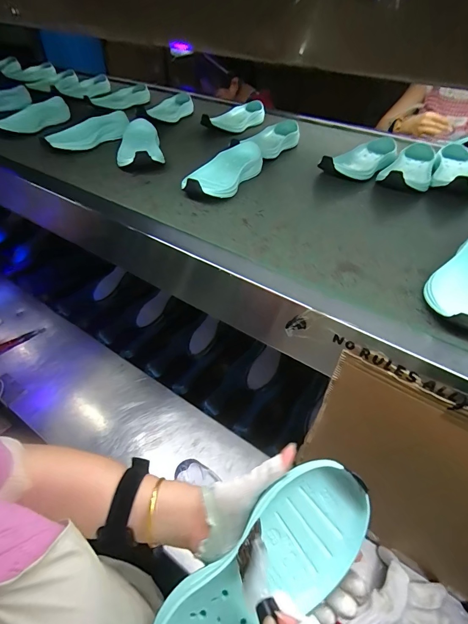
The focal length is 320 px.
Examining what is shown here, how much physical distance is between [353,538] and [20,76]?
63.01 inches

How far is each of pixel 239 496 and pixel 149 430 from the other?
0.414 meters

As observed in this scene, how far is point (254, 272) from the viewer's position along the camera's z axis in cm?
39.8

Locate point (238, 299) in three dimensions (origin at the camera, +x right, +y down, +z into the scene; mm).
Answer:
(14, -35, 894)

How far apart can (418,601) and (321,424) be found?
305 mm

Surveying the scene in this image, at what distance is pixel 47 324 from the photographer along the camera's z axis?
85.1cm

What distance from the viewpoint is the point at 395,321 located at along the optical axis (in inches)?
13.76

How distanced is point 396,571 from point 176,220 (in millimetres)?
627

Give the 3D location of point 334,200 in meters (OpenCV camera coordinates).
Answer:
(0.179, -0.200, 0.568)

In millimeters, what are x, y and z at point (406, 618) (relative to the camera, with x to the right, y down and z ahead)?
(251, 445, 461)

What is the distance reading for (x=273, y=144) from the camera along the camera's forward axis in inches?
27.50

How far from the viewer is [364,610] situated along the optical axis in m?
0.447

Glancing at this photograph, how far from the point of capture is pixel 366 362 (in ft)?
1.139

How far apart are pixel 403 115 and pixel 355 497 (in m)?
1.186

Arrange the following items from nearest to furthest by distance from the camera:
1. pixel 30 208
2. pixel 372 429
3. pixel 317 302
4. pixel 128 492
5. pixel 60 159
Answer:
pixel 128 492
pixel 317 302
pixel 372 429
pixel 30 208
pixel 60 159

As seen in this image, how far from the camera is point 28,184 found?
1.811 feet

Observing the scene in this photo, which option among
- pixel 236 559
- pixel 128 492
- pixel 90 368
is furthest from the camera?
pixel 90 368

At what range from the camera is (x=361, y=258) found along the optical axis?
436 millimetres

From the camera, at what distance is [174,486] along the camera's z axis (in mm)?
325

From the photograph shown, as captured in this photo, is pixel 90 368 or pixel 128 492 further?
pixel 90 368

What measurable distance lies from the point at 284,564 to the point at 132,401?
51.0 cm

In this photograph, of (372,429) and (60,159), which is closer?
(372,429)
